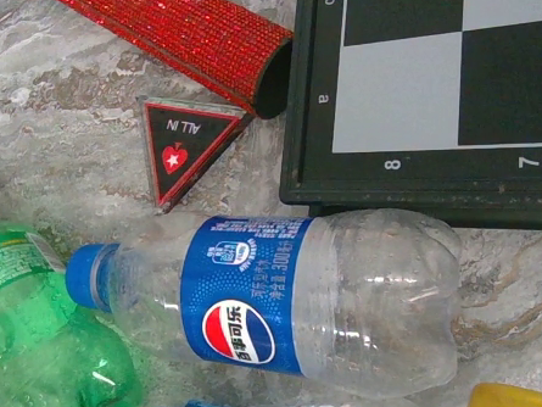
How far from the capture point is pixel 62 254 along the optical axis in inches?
10.33

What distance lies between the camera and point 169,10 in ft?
0.724

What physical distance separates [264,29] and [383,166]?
3.19 inches

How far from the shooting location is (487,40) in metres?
0.163

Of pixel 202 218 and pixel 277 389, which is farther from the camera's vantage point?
pixel 277 389

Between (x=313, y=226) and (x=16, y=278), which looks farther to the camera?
(x=16, y=278)

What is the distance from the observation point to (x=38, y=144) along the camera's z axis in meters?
0.287

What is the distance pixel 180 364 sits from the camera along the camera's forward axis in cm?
22.0

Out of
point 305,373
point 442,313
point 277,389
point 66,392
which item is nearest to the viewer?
point 442,313

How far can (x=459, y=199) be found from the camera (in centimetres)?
15.5

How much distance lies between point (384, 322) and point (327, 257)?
25 mm

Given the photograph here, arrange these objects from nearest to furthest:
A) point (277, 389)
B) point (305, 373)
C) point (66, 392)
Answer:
point (305, 373), point (66, 392), point (277, 389)

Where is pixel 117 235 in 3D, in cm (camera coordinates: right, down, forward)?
(-8.3, 1.7, 25.0)

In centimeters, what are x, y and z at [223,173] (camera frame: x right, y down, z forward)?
(-2.4, -1.5, 23.5)

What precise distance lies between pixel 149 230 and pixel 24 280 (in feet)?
0.236

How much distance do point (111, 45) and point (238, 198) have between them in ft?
0.434

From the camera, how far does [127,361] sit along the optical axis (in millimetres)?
199

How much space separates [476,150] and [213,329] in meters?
0.103

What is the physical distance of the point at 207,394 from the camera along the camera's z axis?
0.212m

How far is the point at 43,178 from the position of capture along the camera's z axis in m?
0.279

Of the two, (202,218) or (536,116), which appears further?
(202,218)

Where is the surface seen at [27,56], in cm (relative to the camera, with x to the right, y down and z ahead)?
(-16.3, -9.8, 30.9)

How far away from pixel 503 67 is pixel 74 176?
8.65 inches
